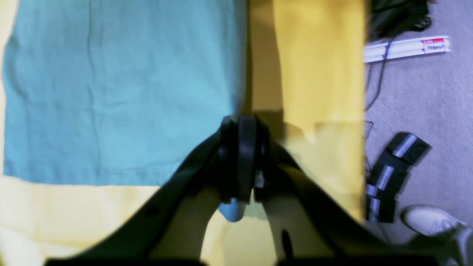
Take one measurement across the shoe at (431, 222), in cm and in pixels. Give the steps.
True span ≈ 11.8 cm
Edges: (426, 236), (438, 208)
Span in the image = √((438 − 426)² + (236 − 208)²) = 30 px
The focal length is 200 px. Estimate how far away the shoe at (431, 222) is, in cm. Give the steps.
Distance from the camera = focal length × true span ÷ span in the image = 200 × 11.8 ÷ 30 = 78.7 cm
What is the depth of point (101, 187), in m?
0.24
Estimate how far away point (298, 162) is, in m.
0.18
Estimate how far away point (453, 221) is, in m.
0.73
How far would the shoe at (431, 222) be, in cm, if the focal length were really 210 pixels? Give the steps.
Distance from the camera = focal length × true span ÷ span in the image = 210 × 11.8 ÷ 30 = 82.6 cm
